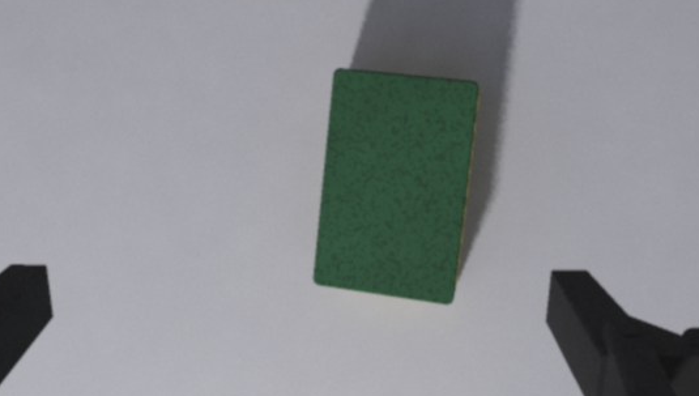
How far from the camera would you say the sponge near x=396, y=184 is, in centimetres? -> 37.7cm
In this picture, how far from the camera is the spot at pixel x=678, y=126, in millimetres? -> 381mm
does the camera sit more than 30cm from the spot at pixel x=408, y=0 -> yes
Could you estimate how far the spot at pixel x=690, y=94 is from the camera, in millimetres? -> 378mm
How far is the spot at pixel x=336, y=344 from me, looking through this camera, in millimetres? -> 431mm
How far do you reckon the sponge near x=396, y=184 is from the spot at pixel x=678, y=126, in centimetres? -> 15.0cm
